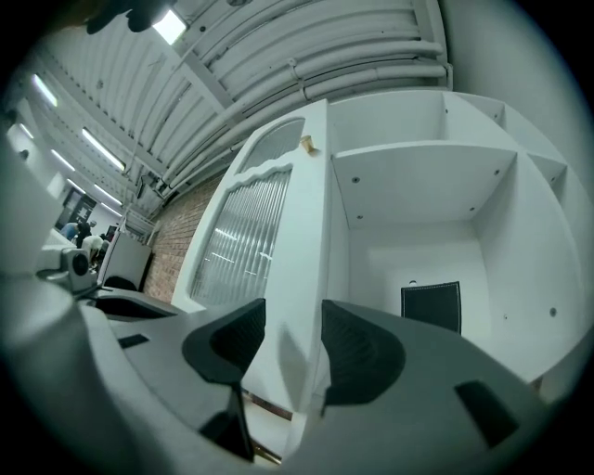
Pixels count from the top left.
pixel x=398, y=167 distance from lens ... 19.8cm
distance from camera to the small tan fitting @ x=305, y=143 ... 20.7cm
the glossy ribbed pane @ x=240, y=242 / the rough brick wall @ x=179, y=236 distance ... 144.2cm
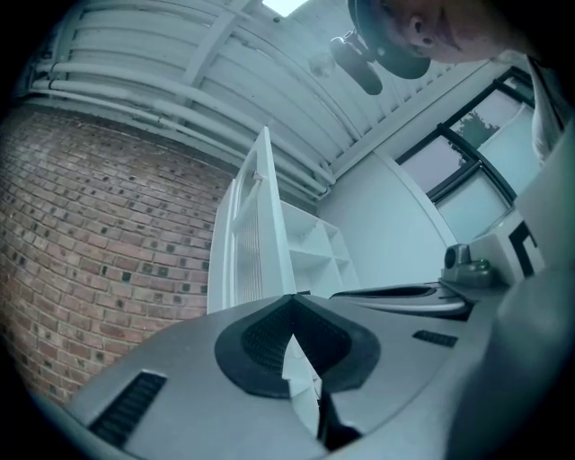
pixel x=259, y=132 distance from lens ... 94.0cm
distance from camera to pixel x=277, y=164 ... 121.0cm
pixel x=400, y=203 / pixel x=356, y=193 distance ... 51.5cm
